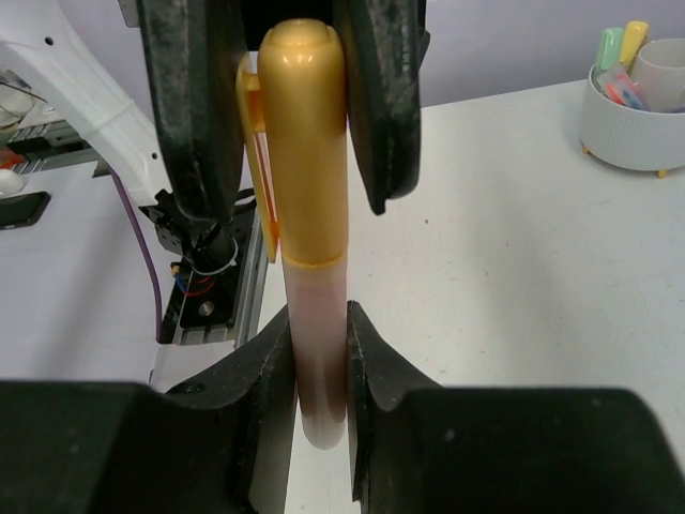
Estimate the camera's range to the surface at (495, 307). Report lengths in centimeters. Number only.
43.9

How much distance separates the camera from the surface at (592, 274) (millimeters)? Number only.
438

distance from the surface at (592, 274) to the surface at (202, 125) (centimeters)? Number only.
47.9

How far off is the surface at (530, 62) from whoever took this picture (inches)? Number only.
26.1

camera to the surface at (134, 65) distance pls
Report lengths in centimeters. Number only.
67.8

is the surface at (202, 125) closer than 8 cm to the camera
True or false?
True

